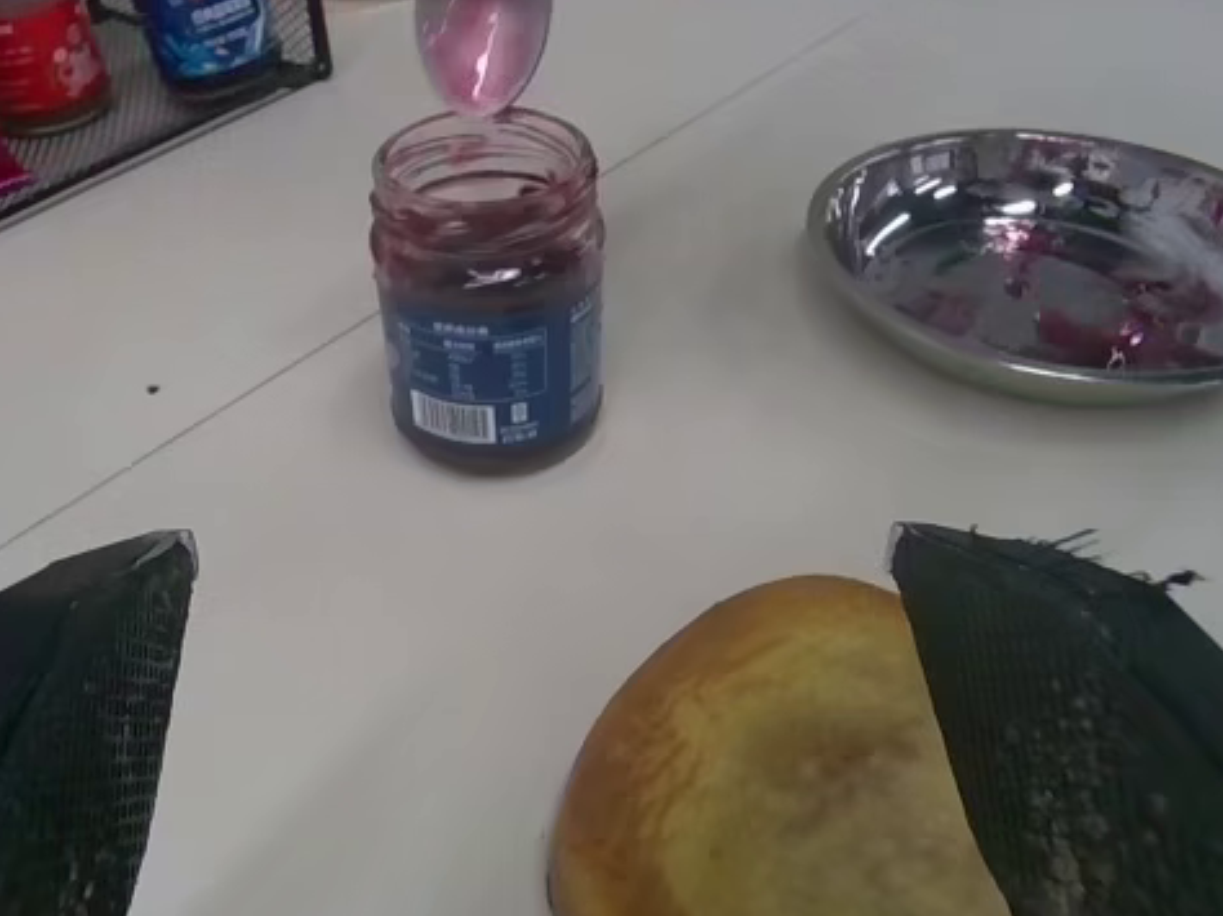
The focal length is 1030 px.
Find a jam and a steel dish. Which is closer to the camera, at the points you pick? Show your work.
Jam: at (488, 287), depth ≈ 23.1 cm
Steel dish: at (1061, 264), depth ≈ 31.2 cm
Depths: 23.1 < 31.2
Closer to the camera: jam
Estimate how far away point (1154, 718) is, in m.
0.064
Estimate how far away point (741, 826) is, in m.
0.173
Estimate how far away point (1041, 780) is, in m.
0.076
